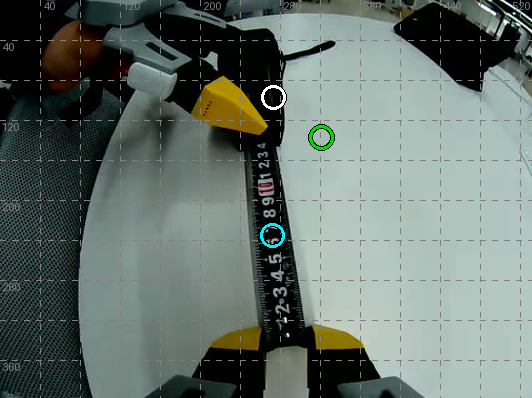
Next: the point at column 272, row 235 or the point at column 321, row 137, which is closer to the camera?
the point at column 272, row 235

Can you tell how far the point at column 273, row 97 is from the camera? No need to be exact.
6 in, roughly.

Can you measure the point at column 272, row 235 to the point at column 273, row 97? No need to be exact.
About 4 in.

